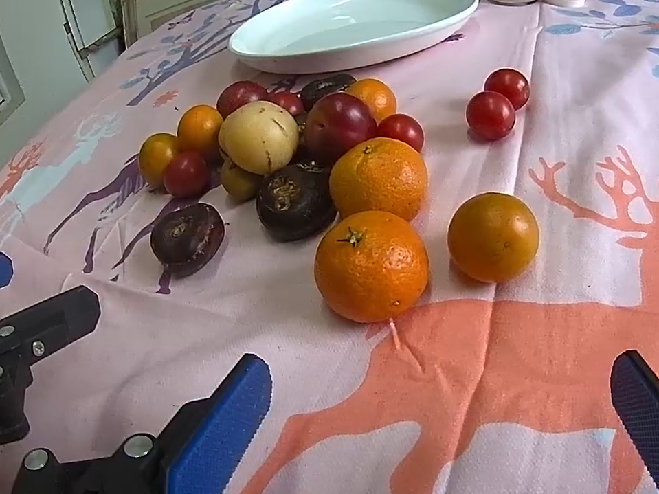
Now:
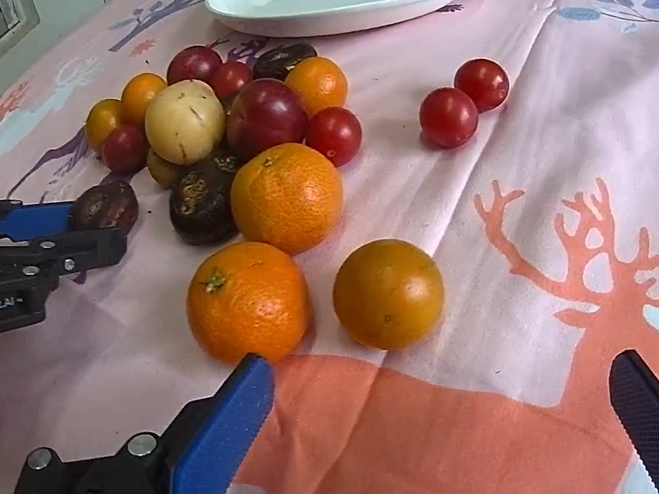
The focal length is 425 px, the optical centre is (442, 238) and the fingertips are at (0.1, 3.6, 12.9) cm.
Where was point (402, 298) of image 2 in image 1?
[513, 230]
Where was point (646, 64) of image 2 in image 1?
[630, 60]
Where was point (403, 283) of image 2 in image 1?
[511, 219]
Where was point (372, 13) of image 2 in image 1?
[393, 45]
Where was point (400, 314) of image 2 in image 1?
[514, 242]
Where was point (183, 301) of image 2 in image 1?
[309, 271]
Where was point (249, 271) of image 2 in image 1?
[382, 226]
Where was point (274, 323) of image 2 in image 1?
[411, 266]
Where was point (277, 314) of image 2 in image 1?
[412, 258]
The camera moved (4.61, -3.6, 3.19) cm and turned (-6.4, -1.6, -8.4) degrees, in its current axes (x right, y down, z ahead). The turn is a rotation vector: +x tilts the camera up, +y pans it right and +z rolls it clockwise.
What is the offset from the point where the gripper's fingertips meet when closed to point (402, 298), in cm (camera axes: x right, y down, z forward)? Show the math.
In image 1: (513, 230)
Lens distortion: small
Corrected for the turn = (513, 230) rotated by (6.4, 1.6, 8.4) degrees = (530, 194)
Shift in x = 530 - 402 = 128 px
Pixels from centre = 530 - 442 = 88 px
Depth = (focal length * move right - pixels from centre * move ahead) / shift = (425 * 4.61 - 88 * 3.19) / 128 = (1959.25 - 280.72) / 128 = 1678.53 / 128 = 13.1 cm
Right of the camera = (x - centre x) * depth / focal length = (402 - 442) * 13.1 / 425 = -1.2 cm
Down from the camera = (y - centre y) * depth / focal length = (298 - 238) * 13.1 / 425 = 1.8 cm
Offset = (right, down, depth) - fingertips = (-1.2, 1.8, 13.1) - (0.1, 3.6, 12.9) = (-1.3, -1.8, 0.2) cm
Between the fingers? maybe
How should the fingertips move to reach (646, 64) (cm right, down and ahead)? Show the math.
In image 1: (630, 60)
Lens distortion: too large to triangulate
Depth by eye ~ 26.2 cm
Right of the camera ~ 14.7 cm
Down from the camera ~ -12.5 cm
Offset = (right, down, depth) - fingertips = (14.7, -12.5, 26.2) - (0.1, 3.6, 12.9) = (14.6, -16.1, 13.3) cm
Between the fingers? no
